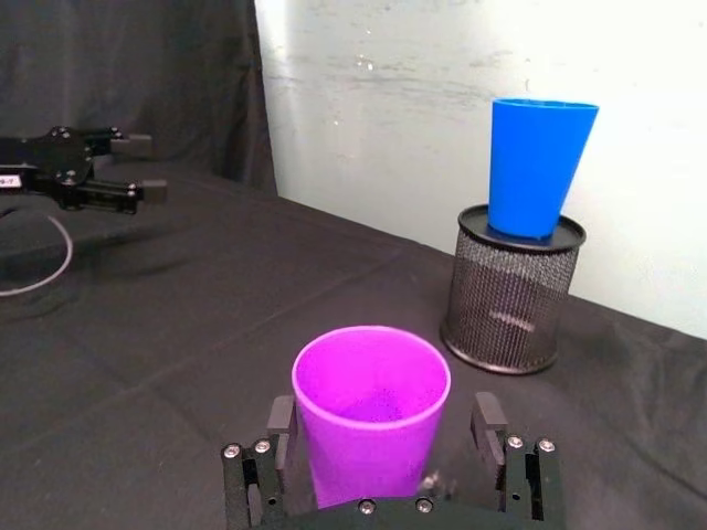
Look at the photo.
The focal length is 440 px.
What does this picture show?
A purple cup sits between a gripper's jaws on a dark cloth, with a blue cup on top of a black mesh container near a pale wall and another black robotic gripper at the left.
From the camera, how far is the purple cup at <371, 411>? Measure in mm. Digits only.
217
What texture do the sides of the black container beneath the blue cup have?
A wire mesh
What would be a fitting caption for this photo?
A robot gripper reaches around a cup on a dark cloth while another cup rests on a mesh holder.
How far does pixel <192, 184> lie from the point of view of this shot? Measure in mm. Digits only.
713
